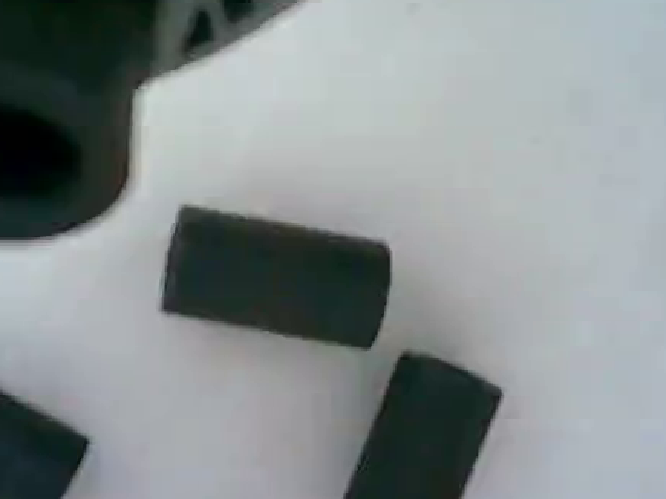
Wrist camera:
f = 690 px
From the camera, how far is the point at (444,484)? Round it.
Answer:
23 centimetres
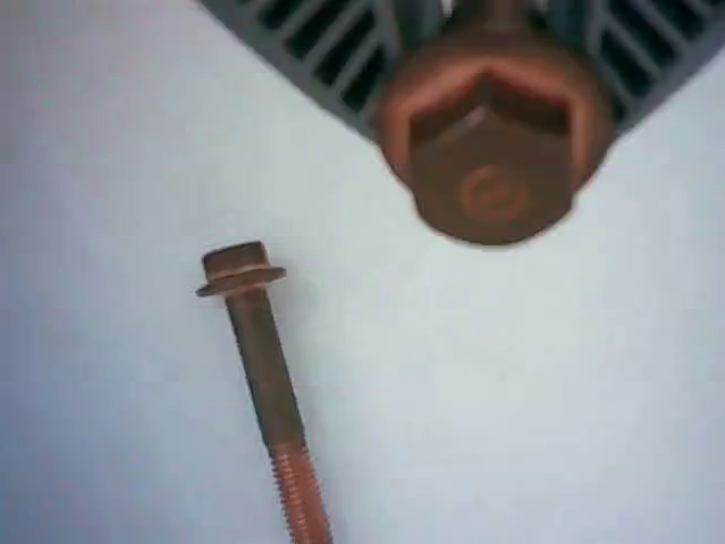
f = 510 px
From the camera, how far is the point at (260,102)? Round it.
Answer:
25 centimetres
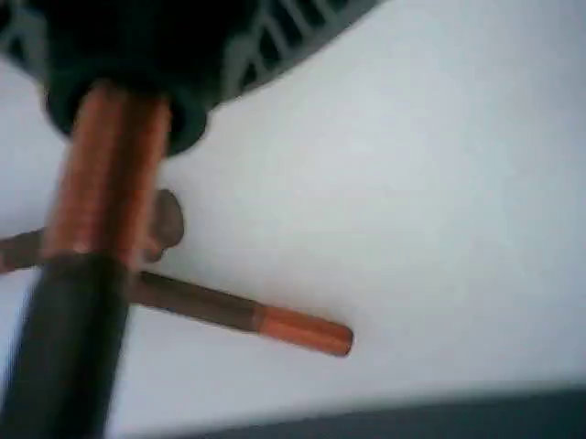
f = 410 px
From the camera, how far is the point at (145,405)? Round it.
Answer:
20 centimetres
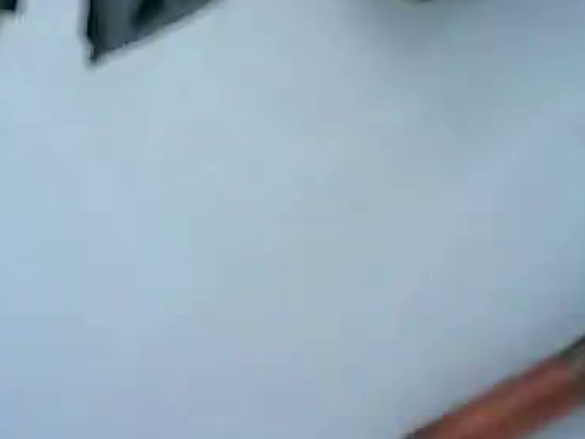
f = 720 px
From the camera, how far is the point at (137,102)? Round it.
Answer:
27 centimetres
